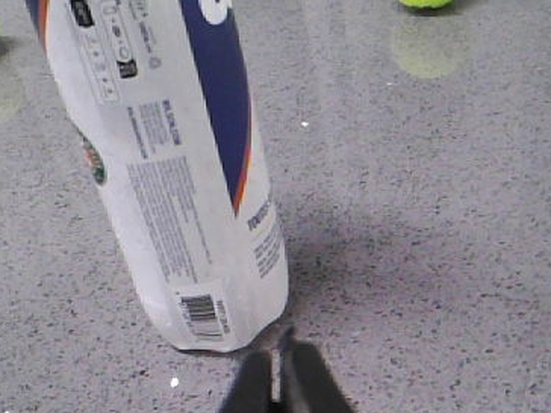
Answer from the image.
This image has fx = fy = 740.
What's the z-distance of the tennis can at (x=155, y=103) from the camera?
26.5 cm

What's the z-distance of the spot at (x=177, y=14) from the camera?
25.0 cm

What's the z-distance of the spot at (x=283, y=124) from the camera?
51.7 cm

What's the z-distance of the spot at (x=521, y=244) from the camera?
38.4 cm

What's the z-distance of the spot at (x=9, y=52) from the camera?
68.9 cm

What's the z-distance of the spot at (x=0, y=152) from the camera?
54.8 cm

